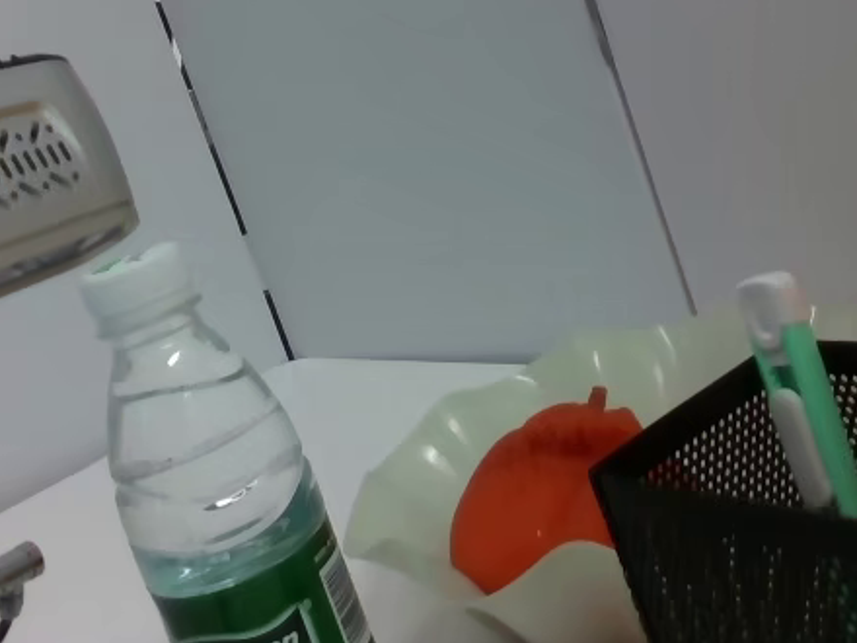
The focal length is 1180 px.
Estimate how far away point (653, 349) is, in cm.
50.8
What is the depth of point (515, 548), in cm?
37.8
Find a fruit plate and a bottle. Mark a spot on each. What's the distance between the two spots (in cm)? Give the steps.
Fruit plate: pixel (569, 605), depth ≈ 33.9 cm
Bottle: pixel (236, 554), depth ≈ 33.8 cm
Gap across the image ≈ 9.6 cm
Depth gap = 33.9 - 33.8 = 0.1 cm
Total distance = √(gap across the image² + depth gap²) = √(9.6² + 0.1²) = 9.6 cm
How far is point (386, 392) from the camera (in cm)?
75.2
